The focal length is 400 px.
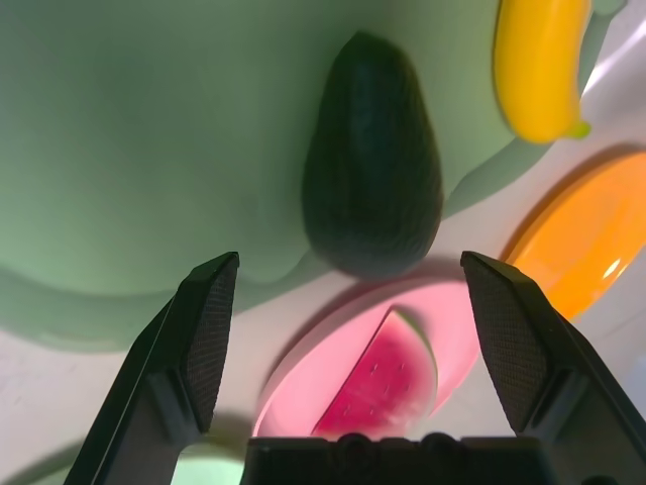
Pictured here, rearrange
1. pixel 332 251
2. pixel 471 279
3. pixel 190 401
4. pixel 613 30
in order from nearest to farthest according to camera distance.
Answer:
pixel 190 401 < pixel 471 279 < pixel 332 251 < pixel 613 30

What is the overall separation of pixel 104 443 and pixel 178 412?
19 mm

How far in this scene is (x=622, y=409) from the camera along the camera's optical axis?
6.8cm

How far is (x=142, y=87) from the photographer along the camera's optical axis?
141mm

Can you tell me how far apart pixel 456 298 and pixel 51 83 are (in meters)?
0.252

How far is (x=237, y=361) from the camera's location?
22.7cm

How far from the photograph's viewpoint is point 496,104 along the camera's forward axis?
221mm

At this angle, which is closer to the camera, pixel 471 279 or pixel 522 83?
pixel 471 279

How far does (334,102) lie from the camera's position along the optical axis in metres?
0.153

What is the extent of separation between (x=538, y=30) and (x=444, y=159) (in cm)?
7.2

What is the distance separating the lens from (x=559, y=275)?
37.1 cm

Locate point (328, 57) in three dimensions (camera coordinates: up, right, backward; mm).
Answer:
(76, 5, -164)

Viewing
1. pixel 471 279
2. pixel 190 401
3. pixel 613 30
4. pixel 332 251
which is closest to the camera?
pixel 190 401

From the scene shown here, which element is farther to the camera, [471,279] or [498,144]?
[498,144]

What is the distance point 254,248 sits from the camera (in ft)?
0.643

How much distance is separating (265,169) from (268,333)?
9.9 centimetres

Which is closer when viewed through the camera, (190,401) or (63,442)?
(190,401)

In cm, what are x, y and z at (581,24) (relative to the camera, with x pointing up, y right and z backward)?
(9.6, 11.7, -17.4)

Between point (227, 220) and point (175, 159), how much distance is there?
37mm

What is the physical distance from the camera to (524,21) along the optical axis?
177 mm

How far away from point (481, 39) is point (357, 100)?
3.64 inches

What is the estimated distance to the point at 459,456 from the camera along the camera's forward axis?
61 mm

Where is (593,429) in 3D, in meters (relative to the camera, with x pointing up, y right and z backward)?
(-0.035, 0.051, -0.072)
